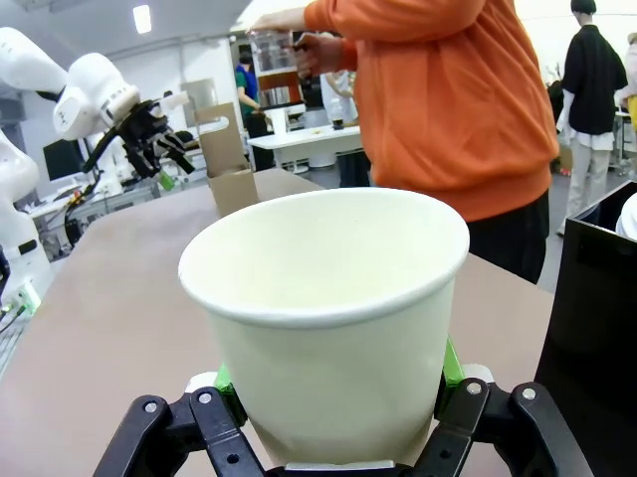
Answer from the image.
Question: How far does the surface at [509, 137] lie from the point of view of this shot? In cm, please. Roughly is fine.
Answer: 46cm.

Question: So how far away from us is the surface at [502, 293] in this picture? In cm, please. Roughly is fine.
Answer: Its depth is about 33cm.

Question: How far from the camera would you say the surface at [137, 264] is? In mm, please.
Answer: It's about 552mm away.

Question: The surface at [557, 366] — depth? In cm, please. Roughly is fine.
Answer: Roughly 16cm.

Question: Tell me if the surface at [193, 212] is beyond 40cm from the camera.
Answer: yep

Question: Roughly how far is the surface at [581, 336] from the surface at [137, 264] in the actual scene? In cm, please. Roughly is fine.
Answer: I'd say 60cm.

